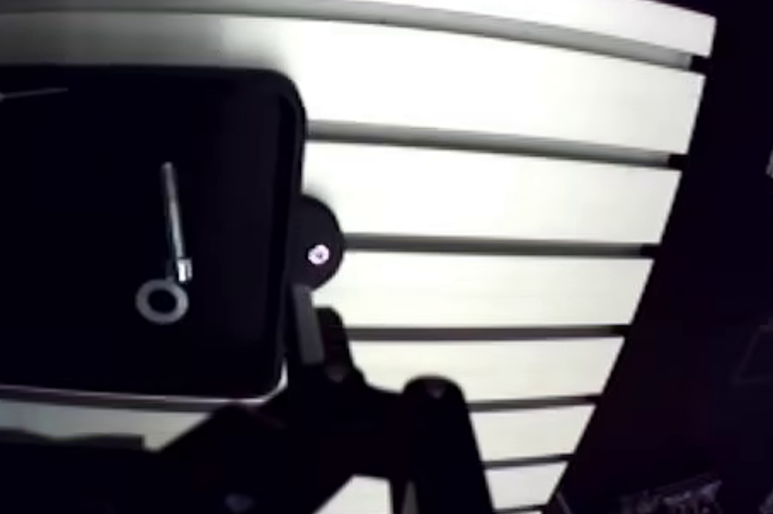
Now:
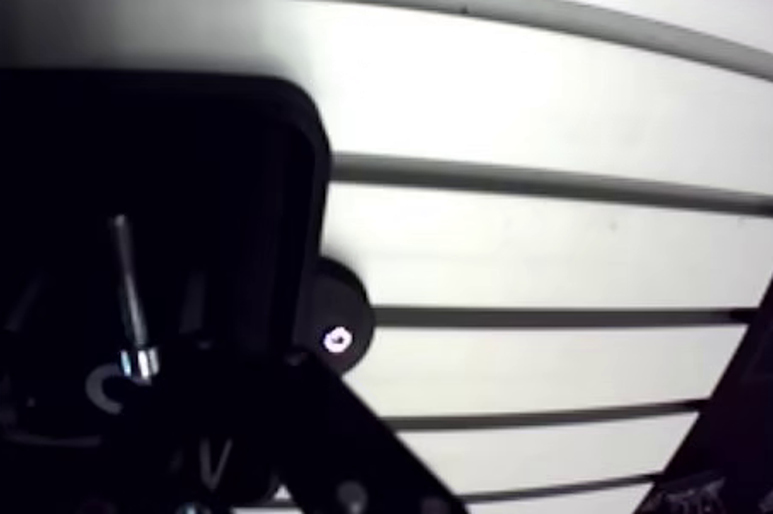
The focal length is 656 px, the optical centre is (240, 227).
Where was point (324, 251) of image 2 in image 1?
[305, 190]
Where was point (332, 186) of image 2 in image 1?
[310, 143]
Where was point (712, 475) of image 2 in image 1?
[707, 478]
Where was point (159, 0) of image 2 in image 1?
[195, 21]
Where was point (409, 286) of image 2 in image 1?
[371, 219]
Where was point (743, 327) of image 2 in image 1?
[649, 260]
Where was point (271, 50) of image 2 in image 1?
[268, 52]
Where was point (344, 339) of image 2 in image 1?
[324, 254]
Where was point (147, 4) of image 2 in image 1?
[187, 23]
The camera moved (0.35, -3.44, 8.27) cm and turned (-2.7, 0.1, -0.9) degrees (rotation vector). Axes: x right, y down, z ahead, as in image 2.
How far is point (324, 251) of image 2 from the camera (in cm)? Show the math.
In image 1: (305, 190)
Lens distortion: small
Corrected for the turn = (305, 190) rotated by (2.7, -0.1, 0.9) degrees = (305, 160)
Disparity in y = 160 - 251 = -91 px
Pixels from centre = 160 - 227 = -67 px
Depth = (focal length × move down - pixels from centre × move ahead) / disparity = (656 × (-3.44) - (-67) × 8.27) / (-91) = (-2256.64 - (-554.09)) / (-91) = -1702.55 / (-91) = 18.7 cm
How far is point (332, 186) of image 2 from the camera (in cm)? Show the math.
In image 1: (310, 143)
Lens distortion: small
Corrected for the turn = (310, 143) rotated by (2.7, -0.1, 0.9) degrees = (311, 112)
Disparity in y = 112 - 186 = -74 px
Pixels from centre = 112 - 227 = -115 px
Depth = (focal length × move down - pixels from centre × move ahead) / disparity = (656 × (-3.44) - (-115) × 8.27) / (-74) = (-2256.64 - (-951.05)) / (-74) = -1305.59 / (-74) = 17.6 cm
